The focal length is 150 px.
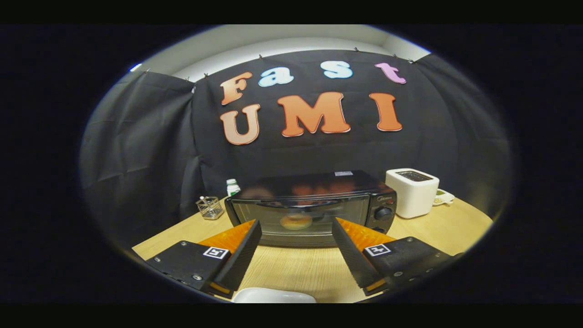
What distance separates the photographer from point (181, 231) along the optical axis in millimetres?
385

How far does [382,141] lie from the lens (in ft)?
2.234

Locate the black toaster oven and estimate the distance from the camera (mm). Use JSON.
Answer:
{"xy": [312, 207], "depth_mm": 256}

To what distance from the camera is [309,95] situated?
2.255ft

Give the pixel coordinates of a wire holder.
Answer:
(210, 207)

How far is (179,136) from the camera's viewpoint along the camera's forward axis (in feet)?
2.469

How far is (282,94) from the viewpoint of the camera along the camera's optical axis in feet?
2.331

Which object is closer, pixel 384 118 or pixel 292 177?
pixel 292 177

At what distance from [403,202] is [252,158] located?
2.566 feet

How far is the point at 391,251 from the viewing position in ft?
0.212

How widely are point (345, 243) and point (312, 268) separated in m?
0.215

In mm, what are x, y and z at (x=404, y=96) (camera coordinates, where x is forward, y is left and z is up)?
(575, -623, 481)

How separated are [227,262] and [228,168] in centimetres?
92.1

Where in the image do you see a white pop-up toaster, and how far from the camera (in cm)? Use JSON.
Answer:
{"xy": [412, 192], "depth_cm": 30.7}

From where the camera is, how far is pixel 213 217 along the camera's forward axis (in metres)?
0.500

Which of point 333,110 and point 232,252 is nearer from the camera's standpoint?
point 232,252

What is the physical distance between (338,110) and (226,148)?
0.711 m

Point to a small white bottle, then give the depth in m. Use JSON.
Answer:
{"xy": [232, 187], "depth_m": 0.513}

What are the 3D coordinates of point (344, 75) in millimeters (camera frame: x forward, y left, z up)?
(617, -266, 584)

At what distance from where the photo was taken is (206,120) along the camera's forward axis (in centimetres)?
81.5

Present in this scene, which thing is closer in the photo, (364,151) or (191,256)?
(191,256)

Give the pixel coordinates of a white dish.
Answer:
[273, 296]
